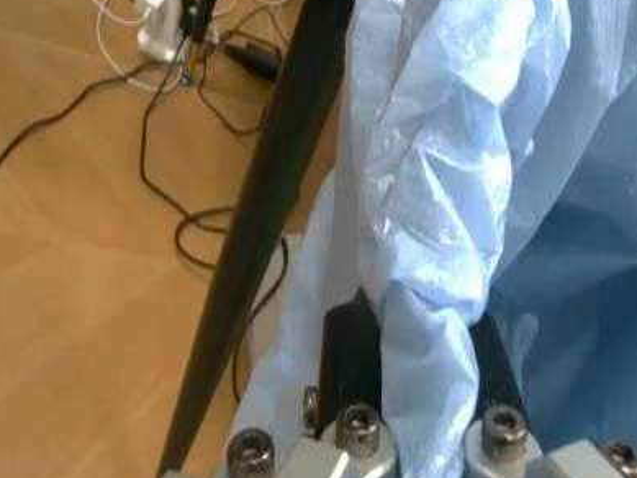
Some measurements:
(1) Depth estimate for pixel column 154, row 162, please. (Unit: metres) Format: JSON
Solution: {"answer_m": 1.095}
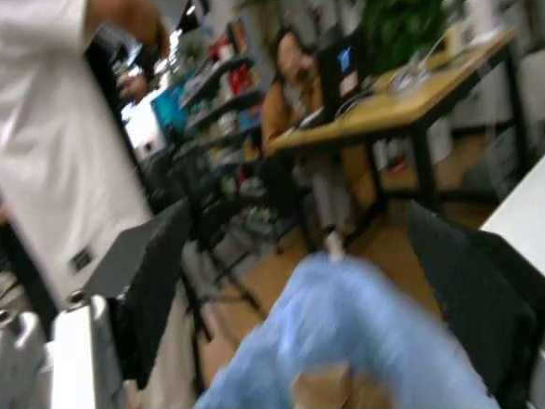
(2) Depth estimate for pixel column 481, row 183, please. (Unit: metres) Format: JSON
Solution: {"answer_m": 1.786}
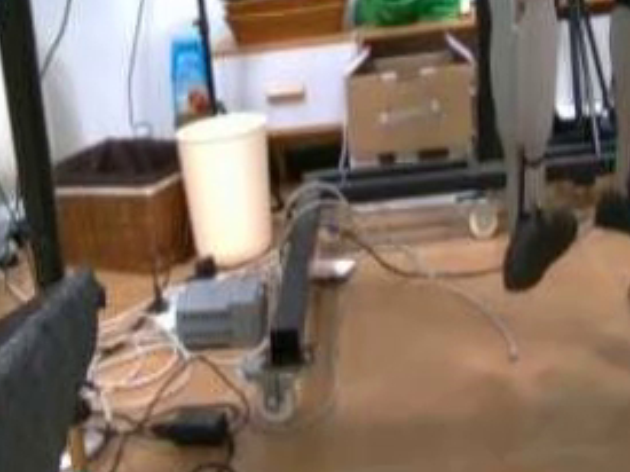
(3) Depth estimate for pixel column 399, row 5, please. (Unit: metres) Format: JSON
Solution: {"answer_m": 2.255}
